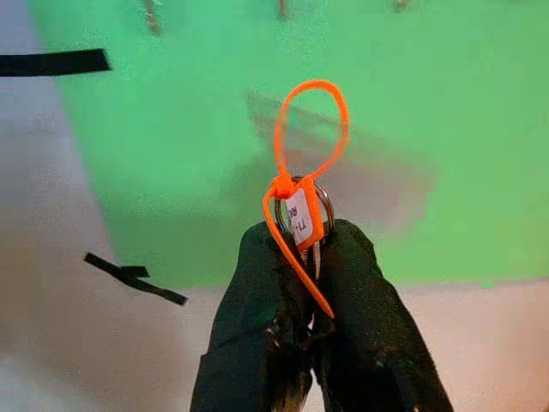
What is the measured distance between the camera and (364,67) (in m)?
0.249

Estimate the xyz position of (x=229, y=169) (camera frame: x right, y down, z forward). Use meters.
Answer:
(-0.038, -0.027, 0.291)

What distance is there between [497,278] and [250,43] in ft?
1.052

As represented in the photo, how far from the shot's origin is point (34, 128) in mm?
285

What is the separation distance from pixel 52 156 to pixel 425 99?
30.9 cm

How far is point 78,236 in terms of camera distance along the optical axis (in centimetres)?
33.8

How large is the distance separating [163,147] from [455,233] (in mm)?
270

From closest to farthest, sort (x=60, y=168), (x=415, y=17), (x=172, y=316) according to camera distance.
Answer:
1. (x=415, y=17)
2. (x=60, y=168)
3. (x=172, y=316)

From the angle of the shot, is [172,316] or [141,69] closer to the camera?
[141,69]

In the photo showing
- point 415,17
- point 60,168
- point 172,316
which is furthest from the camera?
point 172,316

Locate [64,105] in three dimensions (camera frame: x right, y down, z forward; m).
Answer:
(-0.167, -0.077, 0.273)

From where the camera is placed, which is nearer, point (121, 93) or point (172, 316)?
point (121, 93)

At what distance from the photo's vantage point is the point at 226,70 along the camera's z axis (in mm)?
253

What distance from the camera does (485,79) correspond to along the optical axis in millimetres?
250

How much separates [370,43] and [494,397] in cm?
46.7

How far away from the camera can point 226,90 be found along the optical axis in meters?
0.260

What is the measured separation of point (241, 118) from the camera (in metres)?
0.270

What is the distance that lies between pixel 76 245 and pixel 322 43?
0.296m

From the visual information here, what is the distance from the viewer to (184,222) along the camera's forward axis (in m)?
0.320

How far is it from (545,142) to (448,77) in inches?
3.97

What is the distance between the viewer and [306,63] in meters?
0.249

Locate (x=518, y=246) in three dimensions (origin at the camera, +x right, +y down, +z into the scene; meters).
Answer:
(0.229, 0.042, 0.324)
